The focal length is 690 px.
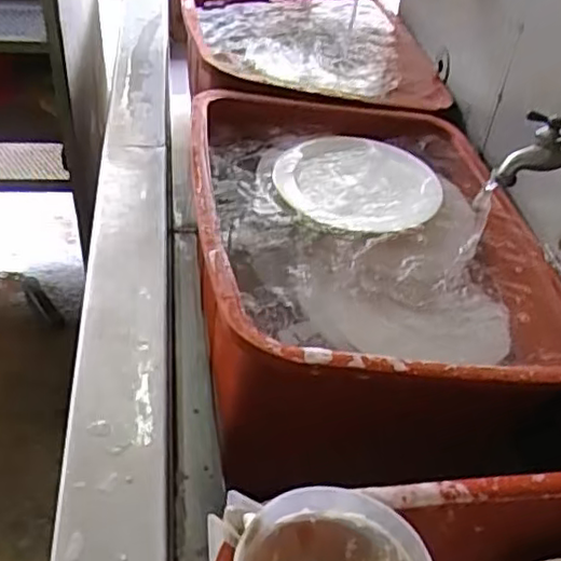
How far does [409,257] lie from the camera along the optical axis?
2.792ft

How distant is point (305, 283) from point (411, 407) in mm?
186

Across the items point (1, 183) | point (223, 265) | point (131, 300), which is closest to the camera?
point (223, 265)

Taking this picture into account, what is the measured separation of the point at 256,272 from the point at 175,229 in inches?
17.78

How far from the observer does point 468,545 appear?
0.650 metres

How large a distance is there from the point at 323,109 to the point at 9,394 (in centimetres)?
101.1

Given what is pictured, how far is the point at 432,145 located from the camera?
1.048 metres

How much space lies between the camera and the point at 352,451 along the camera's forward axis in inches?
31.57

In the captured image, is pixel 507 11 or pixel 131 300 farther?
pixel 507 11

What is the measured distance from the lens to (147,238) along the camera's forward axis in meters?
0.959

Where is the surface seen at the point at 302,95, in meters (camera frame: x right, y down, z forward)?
(0.034, -0.286, 1.065)

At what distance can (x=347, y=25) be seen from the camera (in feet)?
4.097

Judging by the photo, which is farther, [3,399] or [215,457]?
[3,399]

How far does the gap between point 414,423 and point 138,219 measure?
19.10 inches

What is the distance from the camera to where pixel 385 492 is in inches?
23.47

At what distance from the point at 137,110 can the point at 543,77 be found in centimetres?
66.9

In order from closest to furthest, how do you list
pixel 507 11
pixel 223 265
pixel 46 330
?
1. pixel 223 265
2. pixel 507 11
3. pixel 46 330

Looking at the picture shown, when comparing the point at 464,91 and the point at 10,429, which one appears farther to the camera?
the point at 10,429

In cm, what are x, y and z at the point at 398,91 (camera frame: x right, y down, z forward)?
(19.8, -31.7, 115.0)

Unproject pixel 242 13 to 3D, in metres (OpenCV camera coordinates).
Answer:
(-0.069, -0.485, 1.253)

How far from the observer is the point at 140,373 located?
787 mm

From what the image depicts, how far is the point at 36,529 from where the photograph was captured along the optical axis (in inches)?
55.86

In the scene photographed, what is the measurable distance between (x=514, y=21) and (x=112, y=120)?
2.219 feet
